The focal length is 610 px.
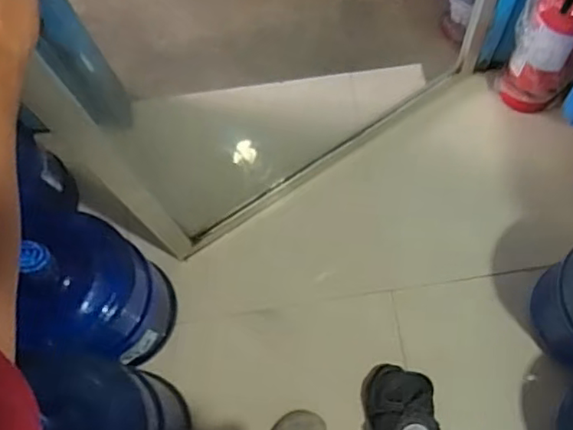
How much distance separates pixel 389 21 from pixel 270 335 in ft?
2.901

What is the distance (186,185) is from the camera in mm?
1581

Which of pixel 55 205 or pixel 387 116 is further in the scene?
pixel 387 116

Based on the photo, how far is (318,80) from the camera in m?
1.580

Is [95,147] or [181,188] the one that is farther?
[181,188]

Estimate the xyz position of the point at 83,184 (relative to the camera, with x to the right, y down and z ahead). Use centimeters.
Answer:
(-46.2, -6.9, 146.6)

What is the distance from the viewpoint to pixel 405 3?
164.3 cm

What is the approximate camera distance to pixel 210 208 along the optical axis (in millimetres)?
1501

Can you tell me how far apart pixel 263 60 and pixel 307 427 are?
3.028 ft

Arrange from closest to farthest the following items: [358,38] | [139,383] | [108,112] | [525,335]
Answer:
1. [139,383]
2. [525,335]
3. [108,112]
4. [358,38]

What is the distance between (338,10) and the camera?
1.649m

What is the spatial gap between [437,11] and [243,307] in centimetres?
92.7

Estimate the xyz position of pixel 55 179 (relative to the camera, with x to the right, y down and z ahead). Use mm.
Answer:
(-482, -73, 1352)

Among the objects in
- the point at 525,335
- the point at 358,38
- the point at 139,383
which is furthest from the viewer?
the point at 358,38

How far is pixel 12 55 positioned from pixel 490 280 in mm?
1127

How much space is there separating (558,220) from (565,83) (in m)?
0.355

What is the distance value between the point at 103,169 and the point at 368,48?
0.815 m

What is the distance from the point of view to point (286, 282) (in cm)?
136.0

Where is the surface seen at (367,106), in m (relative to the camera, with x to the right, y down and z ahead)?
(0.204, -0.268, 1.519)

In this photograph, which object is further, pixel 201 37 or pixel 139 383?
pixel 201 37

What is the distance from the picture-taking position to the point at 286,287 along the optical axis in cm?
136.1

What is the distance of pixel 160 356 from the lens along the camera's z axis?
4.529 feet

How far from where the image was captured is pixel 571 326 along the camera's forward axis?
110.4cm
